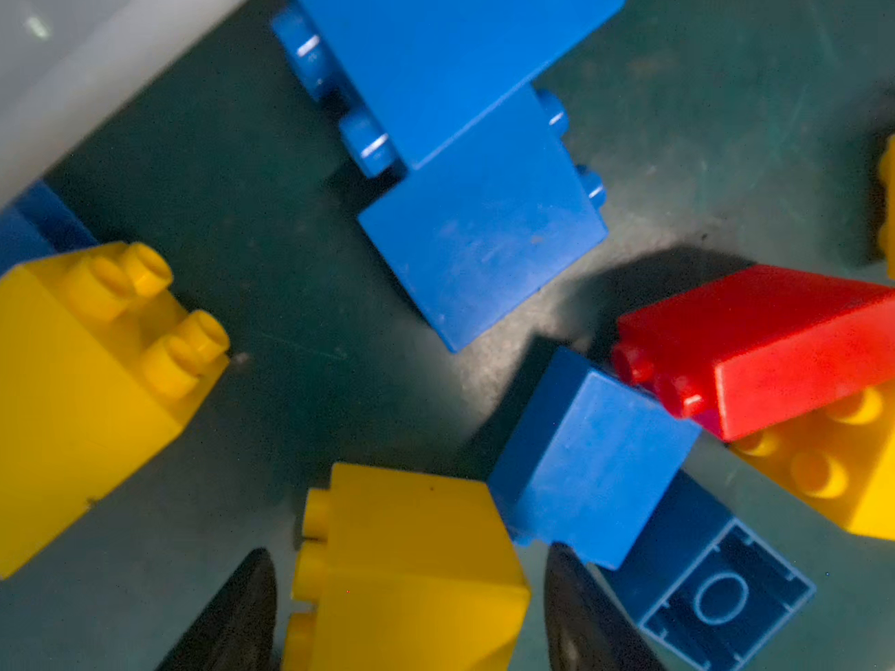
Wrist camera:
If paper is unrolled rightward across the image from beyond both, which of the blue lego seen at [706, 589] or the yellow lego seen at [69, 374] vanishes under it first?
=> the yellow lego
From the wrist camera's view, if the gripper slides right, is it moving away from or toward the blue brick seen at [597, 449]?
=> toward
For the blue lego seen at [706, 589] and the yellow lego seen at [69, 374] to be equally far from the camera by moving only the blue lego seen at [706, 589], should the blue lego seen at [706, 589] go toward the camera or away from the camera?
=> toward the camera
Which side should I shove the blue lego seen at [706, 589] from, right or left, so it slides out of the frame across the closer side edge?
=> left
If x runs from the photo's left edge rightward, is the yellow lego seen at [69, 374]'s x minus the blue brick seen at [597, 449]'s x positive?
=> no
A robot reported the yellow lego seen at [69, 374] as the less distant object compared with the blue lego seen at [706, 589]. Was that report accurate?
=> yes
